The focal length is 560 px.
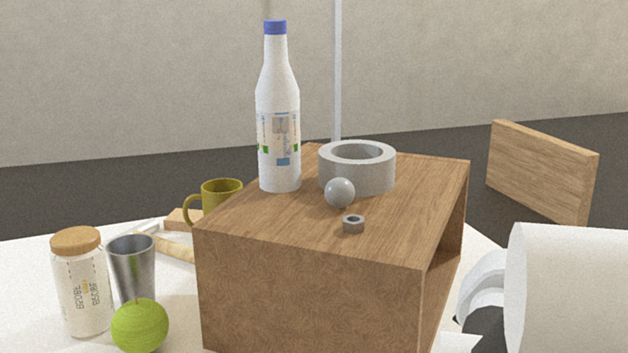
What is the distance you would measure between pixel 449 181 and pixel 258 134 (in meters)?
0.285

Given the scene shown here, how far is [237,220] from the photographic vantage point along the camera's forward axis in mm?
697

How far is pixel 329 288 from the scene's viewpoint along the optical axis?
63.1 centimetres

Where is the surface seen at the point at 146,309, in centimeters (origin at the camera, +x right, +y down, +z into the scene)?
(-21.6, 17.1, 71.6)

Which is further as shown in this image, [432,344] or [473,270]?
[432,344]

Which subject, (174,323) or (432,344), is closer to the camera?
(432,344)

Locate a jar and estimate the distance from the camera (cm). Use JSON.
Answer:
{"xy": [82, 281], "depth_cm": 73.2}

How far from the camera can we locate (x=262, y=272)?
0.661 m

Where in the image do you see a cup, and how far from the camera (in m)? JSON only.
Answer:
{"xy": [133, 267], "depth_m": 0.785}

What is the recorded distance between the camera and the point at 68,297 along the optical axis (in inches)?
29.04

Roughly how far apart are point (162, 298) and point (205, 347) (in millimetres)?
151

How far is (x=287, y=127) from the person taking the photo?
74.8 cm

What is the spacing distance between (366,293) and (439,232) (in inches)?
4.93

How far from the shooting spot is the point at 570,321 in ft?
0.795

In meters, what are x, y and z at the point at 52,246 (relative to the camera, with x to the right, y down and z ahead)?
(-0.337, 0.090, 0.719)

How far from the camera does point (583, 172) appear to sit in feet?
8.781

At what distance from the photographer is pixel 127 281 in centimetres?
79.4

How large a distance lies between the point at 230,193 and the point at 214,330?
12.22 inches

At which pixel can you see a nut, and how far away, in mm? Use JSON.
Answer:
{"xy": [353, 224], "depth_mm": 652}
